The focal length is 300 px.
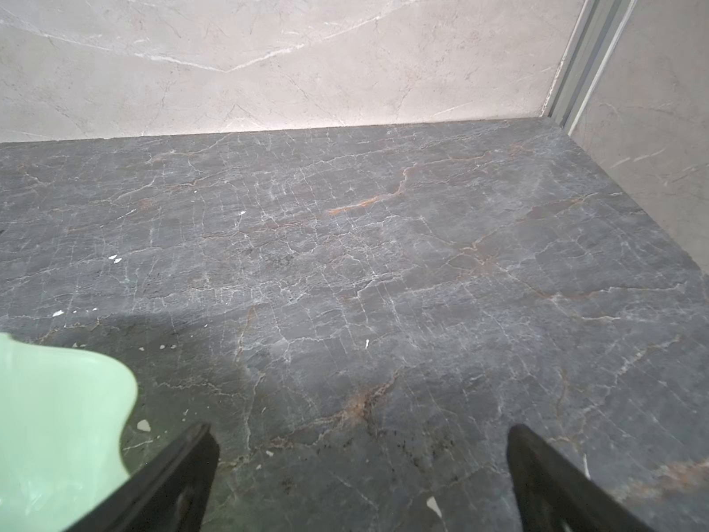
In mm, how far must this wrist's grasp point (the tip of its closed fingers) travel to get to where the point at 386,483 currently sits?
75

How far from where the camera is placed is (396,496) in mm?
145

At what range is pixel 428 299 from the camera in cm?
21.5

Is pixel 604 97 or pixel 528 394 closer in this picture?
pixel 528 394

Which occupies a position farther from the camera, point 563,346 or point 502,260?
point 502,260

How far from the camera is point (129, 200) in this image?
1.012ft

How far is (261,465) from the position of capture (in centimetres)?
15.6

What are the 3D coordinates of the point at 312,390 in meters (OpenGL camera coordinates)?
(-0.025, -0.069, -0.179)

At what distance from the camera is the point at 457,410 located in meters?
0.167

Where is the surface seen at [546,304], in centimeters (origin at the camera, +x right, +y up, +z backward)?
(13.6, -2.5, -20.7)

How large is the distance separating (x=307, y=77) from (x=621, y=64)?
0.363 metres

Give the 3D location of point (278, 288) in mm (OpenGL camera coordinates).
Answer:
(-57, -16, -228)

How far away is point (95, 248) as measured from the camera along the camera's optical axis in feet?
0.872

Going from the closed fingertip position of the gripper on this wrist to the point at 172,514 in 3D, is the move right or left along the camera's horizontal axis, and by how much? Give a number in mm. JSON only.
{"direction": "left", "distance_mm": 48}

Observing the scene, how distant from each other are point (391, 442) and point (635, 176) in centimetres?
37.9

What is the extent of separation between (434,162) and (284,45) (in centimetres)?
22.1

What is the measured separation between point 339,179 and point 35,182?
0.334 m

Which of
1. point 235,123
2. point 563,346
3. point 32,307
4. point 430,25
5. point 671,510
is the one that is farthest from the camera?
point 235,123

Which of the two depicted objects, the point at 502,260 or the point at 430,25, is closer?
the point at 502,260

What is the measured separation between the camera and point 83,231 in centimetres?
28.1

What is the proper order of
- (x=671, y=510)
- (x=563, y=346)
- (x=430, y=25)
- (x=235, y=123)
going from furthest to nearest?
(x=235, y=123) > (x=430, y=25) > (x=563, y=346) > (x=671, y=510)

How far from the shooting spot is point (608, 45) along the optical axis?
0.335 meters

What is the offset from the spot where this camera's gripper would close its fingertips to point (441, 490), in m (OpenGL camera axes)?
(0.040, -0.053, -0.050)

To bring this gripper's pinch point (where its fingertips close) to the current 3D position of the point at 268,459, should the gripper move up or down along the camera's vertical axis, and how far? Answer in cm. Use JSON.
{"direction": "down", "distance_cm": 4.4}

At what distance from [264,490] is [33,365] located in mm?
114

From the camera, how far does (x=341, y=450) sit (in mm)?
158

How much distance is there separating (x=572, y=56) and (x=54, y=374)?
1.782ft
